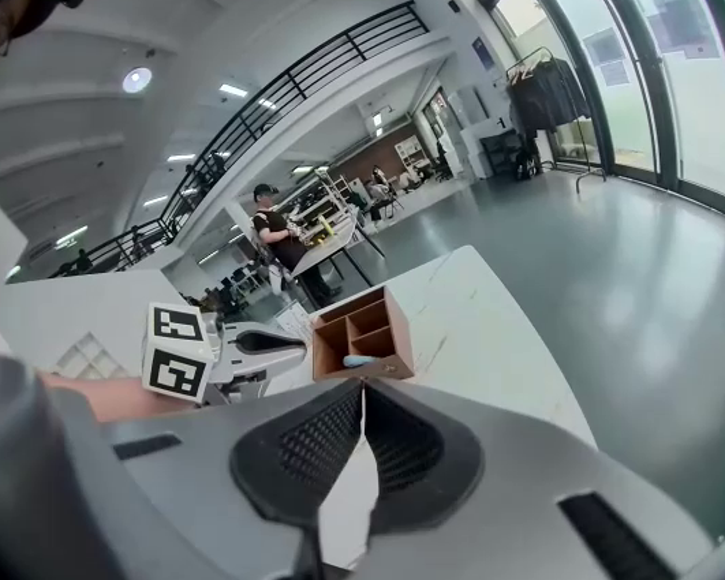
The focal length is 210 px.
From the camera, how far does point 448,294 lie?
487 millimetres

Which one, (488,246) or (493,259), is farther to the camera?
(488,246)

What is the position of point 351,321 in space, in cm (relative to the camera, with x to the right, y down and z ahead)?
(-2.4, 6.9, 44.9)

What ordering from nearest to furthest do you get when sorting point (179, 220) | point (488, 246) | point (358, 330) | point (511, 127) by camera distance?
point (358, 330)
point (488, 246)
point (511, 127)
point (179, 220)

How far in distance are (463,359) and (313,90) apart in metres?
4.571

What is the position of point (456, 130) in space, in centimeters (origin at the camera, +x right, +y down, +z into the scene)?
(183.5, -312.0, 318.0)

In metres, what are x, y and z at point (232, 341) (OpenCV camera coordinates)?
(-0.168, 0.068, 0.241)

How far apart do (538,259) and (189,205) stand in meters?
6.926

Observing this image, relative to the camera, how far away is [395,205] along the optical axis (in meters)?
5.260

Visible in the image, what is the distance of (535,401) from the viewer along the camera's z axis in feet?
0.699

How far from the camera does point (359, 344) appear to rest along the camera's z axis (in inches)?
16.15

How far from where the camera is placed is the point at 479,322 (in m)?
0.372

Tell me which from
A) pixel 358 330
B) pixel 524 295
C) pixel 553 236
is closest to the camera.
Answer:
pixel 358 330

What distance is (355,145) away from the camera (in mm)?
4821

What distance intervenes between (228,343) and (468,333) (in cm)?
40.0

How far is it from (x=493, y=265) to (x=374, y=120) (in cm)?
476.1

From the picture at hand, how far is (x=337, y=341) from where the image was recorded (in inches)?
19.66

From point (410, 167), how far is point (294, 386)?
5939mm

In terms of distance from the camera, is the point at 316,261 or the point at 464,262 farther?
the point at 316,261

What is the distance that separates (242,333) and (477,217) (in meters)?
2.864

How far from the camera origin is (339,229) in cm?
216.5

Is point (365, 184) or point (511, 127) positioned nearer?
point (511, 127)

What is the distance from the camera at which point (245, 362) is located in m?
0.220
